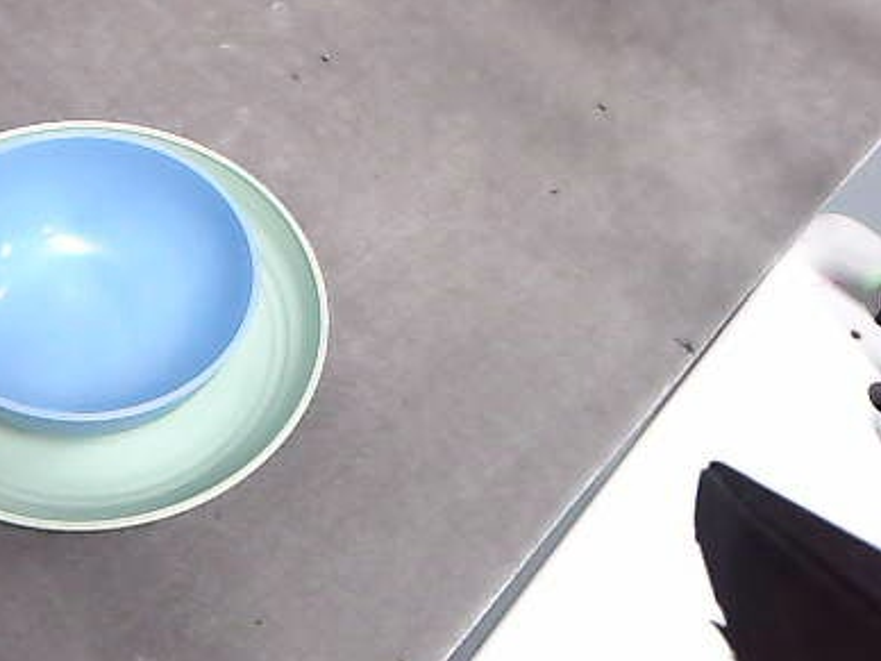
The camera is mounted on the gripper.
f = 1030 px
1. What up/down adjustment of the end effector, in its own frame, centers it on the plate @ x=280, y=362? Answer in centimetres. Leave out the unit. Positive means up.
-13.2
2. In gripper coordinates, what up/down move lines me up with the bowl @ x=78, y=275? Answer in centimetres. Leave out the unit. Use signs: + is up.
-10.4
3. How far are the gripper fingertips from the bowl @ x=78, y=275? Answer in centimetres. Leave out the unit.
36.1
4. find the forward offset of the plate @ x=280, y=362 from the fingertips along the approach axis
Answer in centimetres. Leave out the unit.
29.8
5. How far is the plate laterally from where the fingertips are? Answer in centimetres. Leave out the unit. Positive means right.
-1.8
